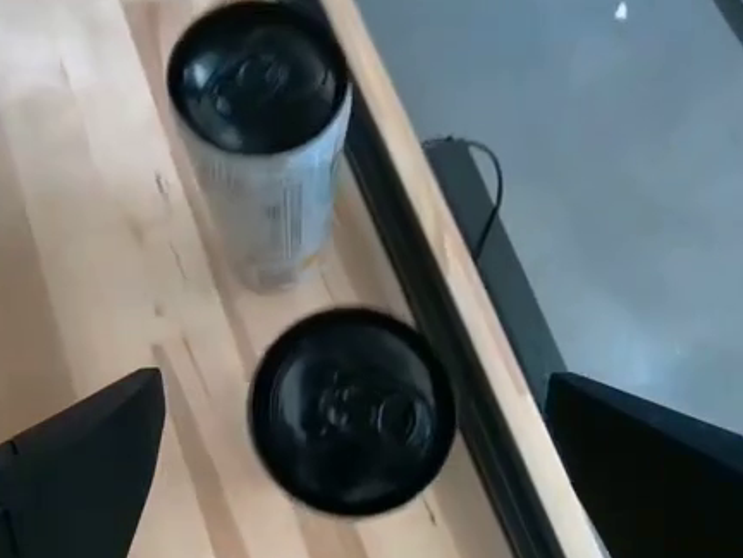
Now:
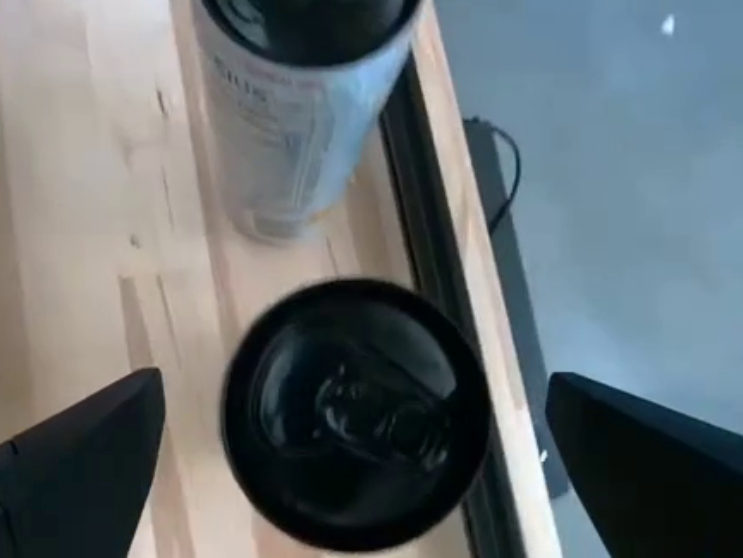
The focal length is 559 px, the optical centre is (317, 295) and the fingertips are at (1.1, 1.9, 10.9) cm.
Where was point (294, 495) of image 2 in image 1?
[318, 480]
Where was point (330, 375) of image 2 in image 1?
[327, 385]
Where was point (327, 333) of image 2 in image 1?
[319, 353]
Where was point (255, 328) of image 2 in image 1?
[265, 359]
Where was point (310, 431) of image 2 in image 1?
[319, 430]
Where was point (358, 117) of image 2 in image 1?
[321, 180]
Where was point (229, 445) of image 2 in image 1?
[261, 452]
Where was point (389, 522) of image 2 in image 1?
[393, 490]
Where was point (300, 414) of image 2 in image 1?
[311, 417]
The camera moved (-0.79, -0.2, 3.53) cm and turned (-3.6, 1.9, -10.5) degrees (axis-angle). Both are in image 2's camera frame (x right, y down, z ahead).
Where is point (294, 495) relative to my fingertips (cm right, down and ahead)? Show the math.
Same point in image 1: (318, 480)
Lens distortion: small
Corrected for the turn = (318, 480) rotated by (3.6, -1.9, 10.5) degrees = (270, 438)
Parallax in y = 438 - 495 = -57 px
Pixels from centre = 438 - 295 = 143 px
Depth = (focal length * move down - pixels from centre * move ahead) / parallax = (559 * (-0.2) - 143 * 3.53) / (-57) = (-111.8 - 504.79) / (-57) = -616.59 / (-57) = 10.8 cm
Right of the camera = (x - centre x) * depth / focal length = (294 - 317) * 10.8 / 559 = -0.4 cm
Down from the camera = (y - centre y) * depth / focal length = (495 - 295) * 10.8 / 559 = 3.9 cm
Offset = (right, down, depth) - fingertips = (-0.4, 3.9, 10.8) - (1.1, 1.9, 10.9) = (-1.5, 2.0, -0.1) cm
If I closed now, would that point be between the fingertips? no
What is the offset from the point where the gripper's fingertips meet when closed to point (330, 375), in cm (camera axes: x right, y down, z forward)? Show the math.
Same point in image 1: (327, 385)
Lens distortion: small
Corrected for the turn = (327, 385) rotated by (3.6, -1.9, 10.5) degrees = (295, 348)
Parallax in x = 295 - 330 = -35 px
Pixels from centre = 295 - 317 = -22 px
Depth = (focal length * move right - pixels from centre * move ahead) / parallax = (559 * (-0.79) - (-22) * 3.53) / (-35) = (-441.61 - (-77.66)) / (-35) = -363.95 / (-35) = 10.4 cm
Right of the camera = (x - centre x) * depth / focal length = (330 - 317) * 10.4 / 559 = 0.2 cm
Down from the camera = (y - centre y) * depth / focal length = (375 - 295) * 10.4 / 559 = 1.5 cm
Offset = (right, down, depth) - fingertips = (0.2, 1.5, 10.4) - (1.1, 1.9, 10.9) = (-0.9, -0.4, -0.5) cm
If I closed now, would that point be between the fingertips? yes
